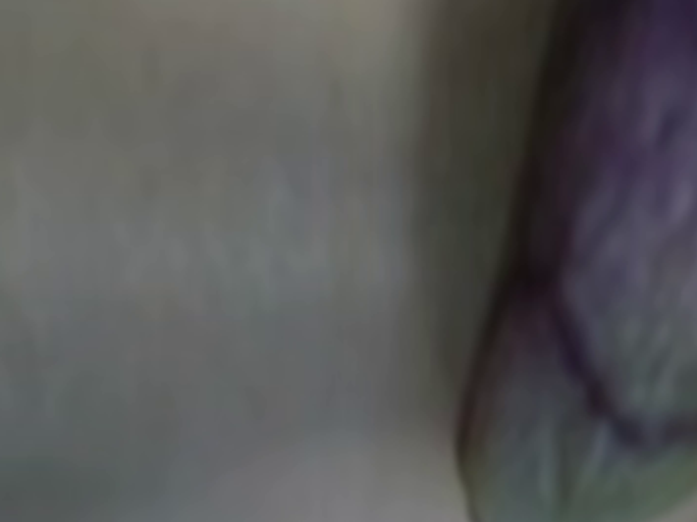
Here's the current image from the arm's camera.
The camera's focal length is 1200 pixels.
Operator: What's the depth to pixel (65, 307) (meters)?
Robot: I'd estimate 0.122 meters.
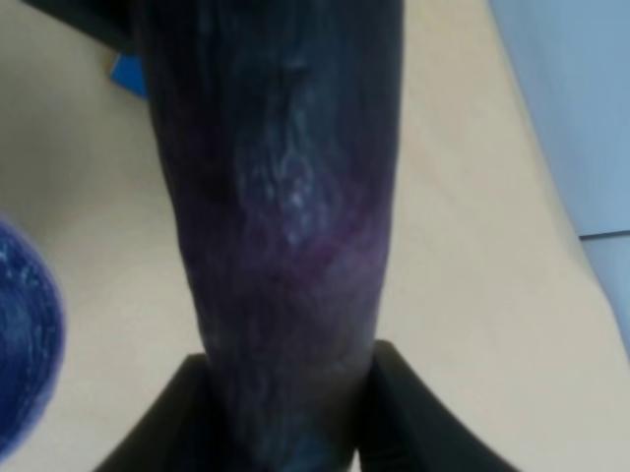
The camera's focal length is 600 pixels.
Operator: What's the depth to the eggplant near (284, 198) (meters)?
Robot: I'd estimate 0.074 meters.
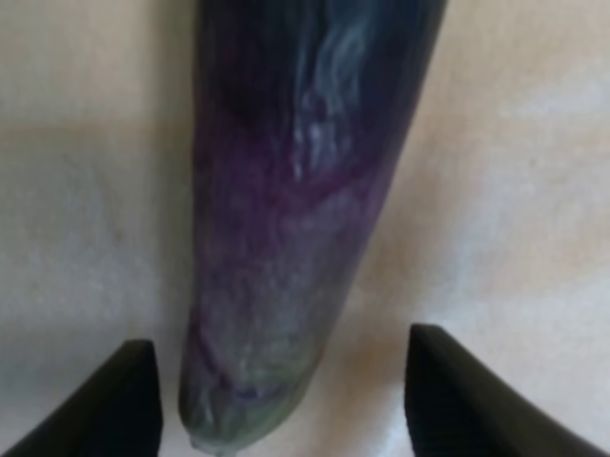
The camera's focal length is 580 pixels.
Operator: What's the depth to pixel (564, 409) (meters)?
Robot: I'd estimate 0.142 meters.
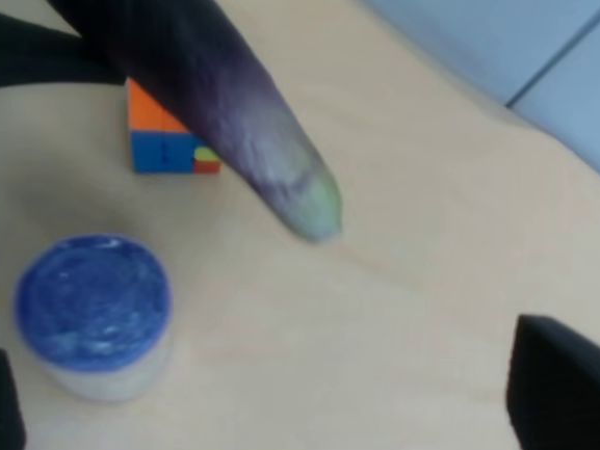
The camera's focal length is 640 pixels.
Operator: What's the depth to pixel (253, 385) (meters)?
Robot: I'd estimate 0.382 meters.
